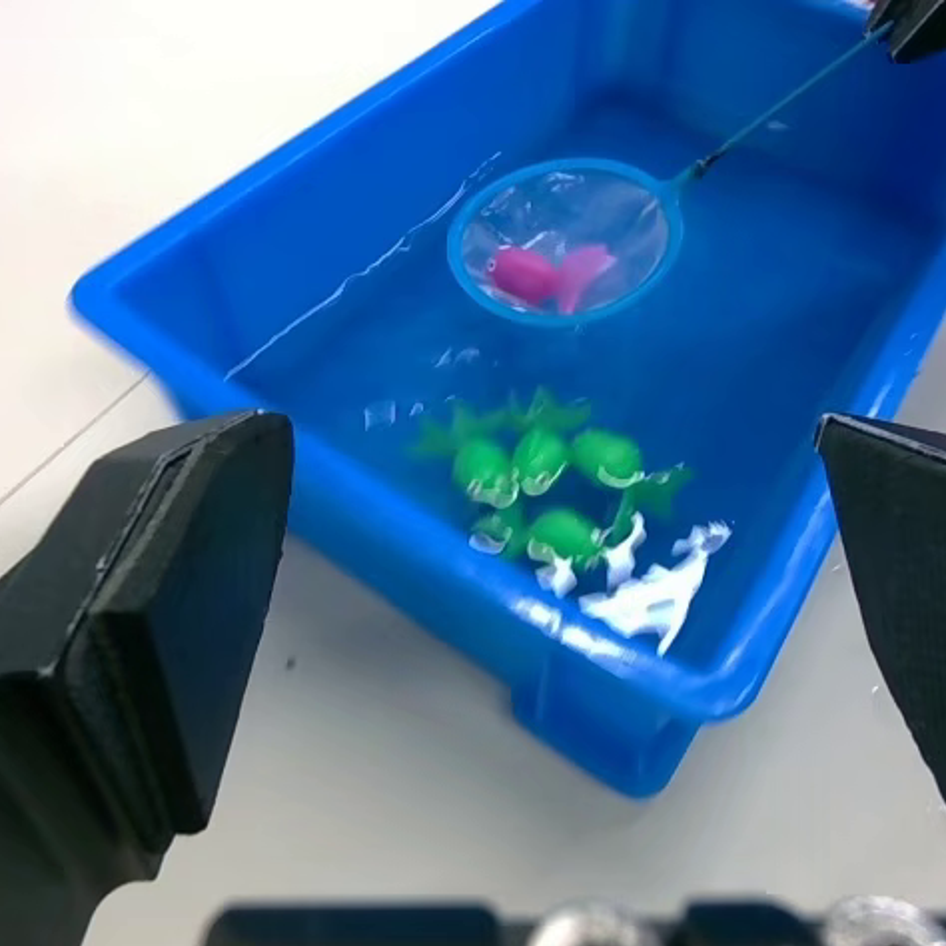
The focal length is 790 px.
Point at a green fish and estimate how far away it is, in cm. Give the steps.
Pixel: (539, 460)
Endpoints: (517, 446), (557, 476)
Apparent size = √((557 − 517)² + (476 − 446)²) = 50 px
Actual size ≈ 1.5 cm
Depth = focal length × actual size / apparent size = 790 × 1.5 / 50 = 23.7 cm
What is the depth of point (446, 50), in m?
0.278
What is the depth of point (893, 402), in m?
0.199
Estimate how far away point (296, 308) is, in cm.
26.8
